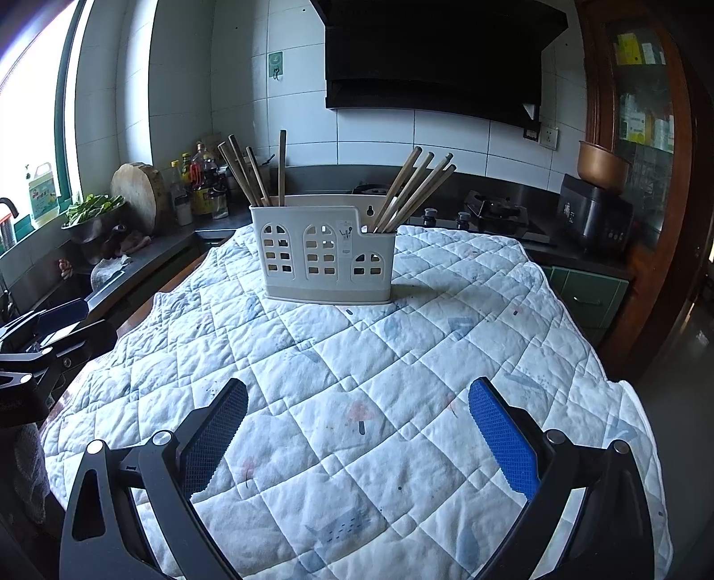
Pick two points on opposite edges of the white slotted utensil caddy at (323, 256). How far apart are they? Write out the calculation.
Actual size ≈ 15.7 cm
Edges: (323, 194), (323, 303)
Size in pixels = 303 − 194 = 109 px
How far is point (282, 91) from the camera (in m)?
0.919
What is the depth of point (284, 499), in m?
0.172
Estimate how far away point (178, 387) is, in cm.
26.1
